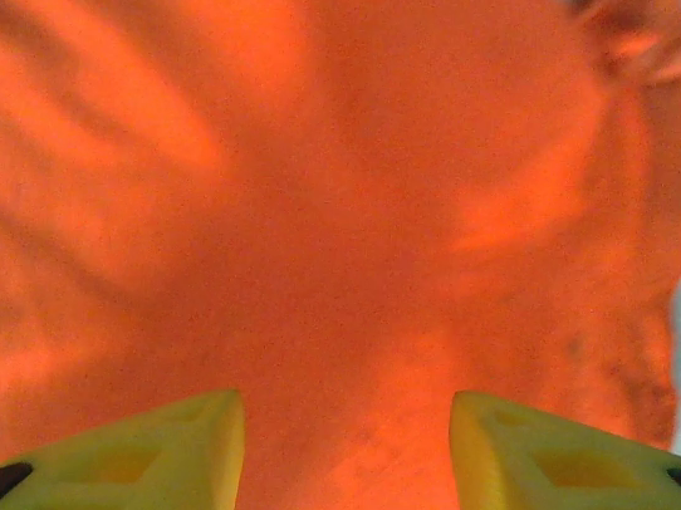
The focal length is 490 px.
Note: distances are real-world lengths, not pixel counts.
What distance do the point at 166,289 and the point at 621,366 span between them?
1.201ft

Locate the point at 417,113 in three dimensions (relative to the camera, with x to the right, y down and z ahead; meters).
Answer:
(0.041, -0.075, 0.258)

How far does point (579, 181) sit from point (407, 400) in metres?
0.19

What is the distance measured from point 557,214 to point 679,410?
29.1 centimetres

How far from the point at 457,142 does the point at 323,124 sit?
87 millimetres

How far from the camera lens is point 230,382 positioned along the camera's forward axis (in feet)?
0.73

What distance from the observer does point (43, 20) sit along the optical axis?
16.6 centimetres

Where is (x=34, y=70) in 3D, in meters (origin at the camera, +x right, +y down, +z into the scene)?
(-0.107, -0.065, 0.167)

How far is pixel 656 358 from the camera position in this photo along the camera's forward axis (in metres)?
0.43

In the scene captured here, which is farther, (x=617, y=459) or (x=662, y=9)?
(x=662, y=9)

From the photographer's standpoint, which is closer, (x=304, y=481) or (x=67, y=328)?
(x=67, y=328)

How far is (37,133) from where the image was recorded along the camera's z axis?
0.17 meters

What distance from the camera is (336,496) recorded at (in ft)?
0.86

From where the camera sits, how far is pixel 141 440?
0.07 metres

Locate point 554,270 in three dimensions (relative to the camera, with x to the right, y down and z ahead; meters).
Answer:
(0.147, 0.011, 0.336)

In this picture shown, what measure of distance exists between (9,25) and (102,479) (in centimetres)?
16.3

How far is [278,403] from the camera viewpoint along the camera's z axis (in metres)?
0.24

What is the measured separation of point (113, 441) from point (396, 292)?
0.20m

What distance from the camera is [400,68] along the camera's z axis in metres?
0.25

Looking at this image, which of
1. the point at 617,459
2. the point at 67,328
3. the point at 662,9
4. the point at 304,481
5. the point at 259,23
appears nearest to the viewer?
the point at 617,459

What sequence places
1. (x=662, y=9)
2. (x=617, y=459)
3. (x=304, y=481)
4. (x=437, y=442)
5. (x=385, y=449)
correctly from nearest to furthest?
1. (x=617, y=459)
2. (x=304, y=481)
3. (x=385, y=449)
4. (x=437, y=442)
5. (x=662, y=9)

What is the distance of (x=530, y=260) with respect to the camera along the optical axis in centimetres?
32.1

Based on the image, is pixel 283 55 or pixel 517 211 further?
pixel 517 211
